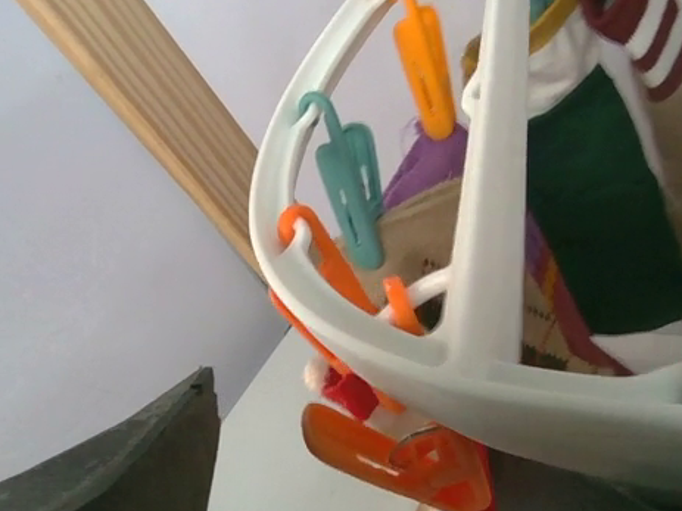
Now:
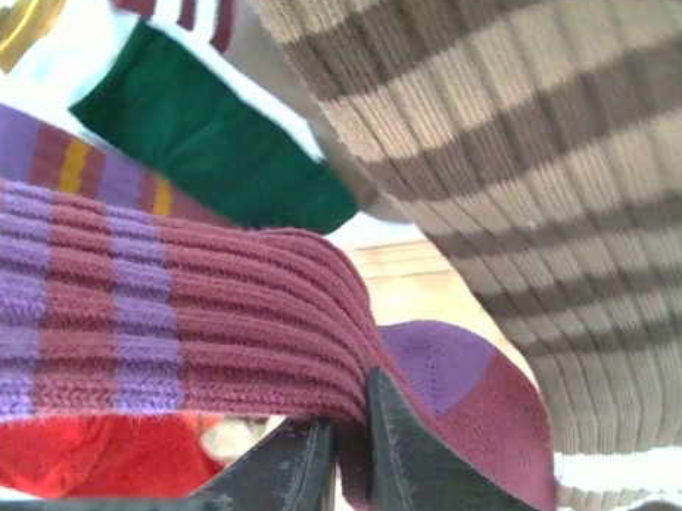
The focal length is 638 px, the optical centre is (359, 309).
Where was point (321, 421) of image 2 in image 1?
on the gripper
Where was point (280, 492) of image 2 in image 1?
on the gripper
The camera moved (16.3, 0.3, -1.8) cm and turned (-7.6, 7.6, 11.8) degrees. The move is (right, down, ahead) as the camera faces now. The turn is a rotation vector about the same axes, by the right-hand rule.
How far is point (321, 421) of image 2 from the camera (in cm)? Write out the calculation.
Match in image 1: it moves with the camera, so can't triangulate
Depth by eye ≈ 11.0 cm
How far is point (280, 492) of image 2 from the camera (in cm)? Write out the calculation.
Match in image 1: it moves with the camera, so can't triangulate
Depth by eye ≈ 8.0 cm
